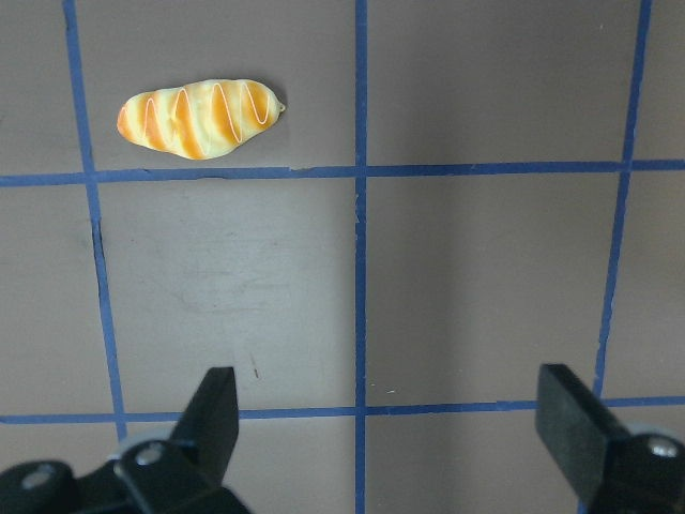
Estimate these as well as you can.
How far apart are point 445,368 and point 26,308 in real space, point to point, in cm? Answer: 40.5
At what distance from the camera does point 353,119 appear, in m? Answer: 0.435
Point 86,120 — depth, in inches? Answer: 16.9
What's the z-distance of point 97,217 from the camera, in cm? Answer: 45.0
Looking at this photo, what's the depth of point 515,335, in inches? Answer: 19.2
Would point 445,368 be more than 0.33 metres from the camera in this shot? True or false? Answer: true
